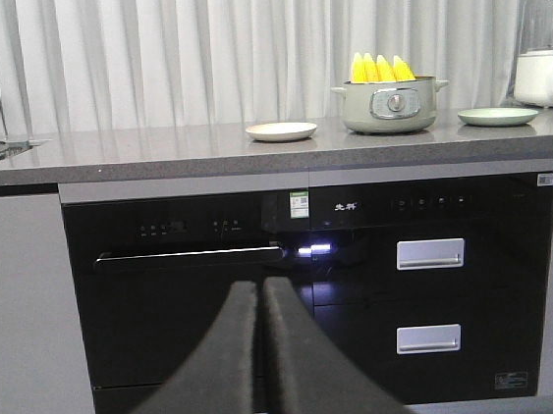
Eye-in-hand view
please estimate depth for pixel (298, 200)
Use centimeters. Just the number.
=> 116.5
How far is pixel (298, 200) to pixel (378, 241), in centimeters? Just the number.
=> 22.5
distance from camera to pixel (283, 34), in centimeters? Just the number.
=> 165.1
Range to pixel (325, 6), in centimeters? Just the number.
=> 160.6
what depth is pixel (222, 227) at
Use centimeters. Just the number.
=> 117.3
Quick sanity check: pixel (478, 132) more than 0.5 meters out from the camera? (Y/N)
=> Y
